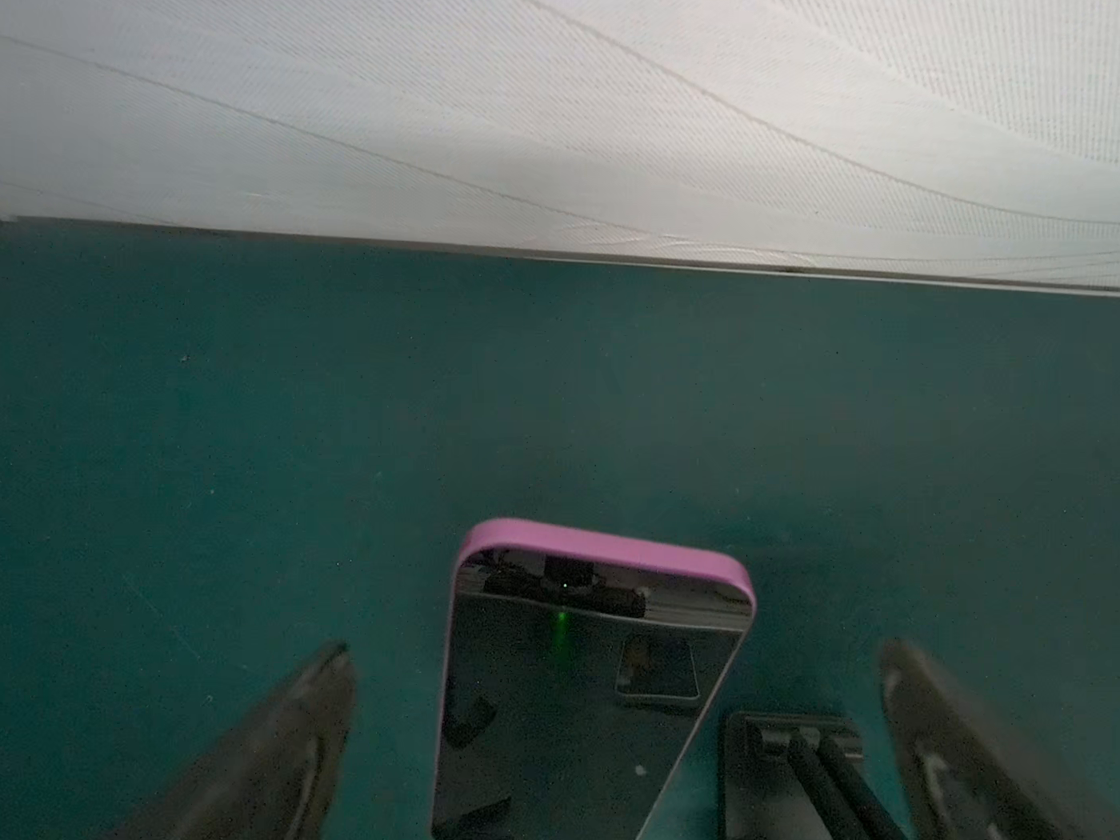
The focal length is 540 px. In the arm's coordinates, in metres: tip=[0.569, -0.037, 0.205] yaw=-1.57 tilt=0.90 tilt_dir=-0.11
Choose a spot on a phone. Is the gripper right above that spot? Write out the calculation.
Phone: at (580, 706)
Where the gripper would land: (587, 667)
Gap right in the image ~ -0.001 m
Gap up in the image ~ -0.009 m
Image right, in the arm's axes = (cos(yaw), sin(yaw)) = (cos(-1.57), sin(-1.57)) = (0.001, -1.000)
Image up, in the arm's axes = (-sin(yaw), cos(yaw)) = (1.000, 0.001)
Move = gap right * image right + gap up * image up = -0.001 * (0.001, -1.000) + (-0.009) * (1.000, 0.001) = (-0.009, 0.001) m
Target = tip + move = (0.569, -0.037) + (-0.009, 0.001) = (0.560, -0.036) m
Length of the move = sqrt((-0.009)**2 + 0.001**2) = 0.009 m
Lined up (within 0.02 m)? 0.009 < 0.02, so yes
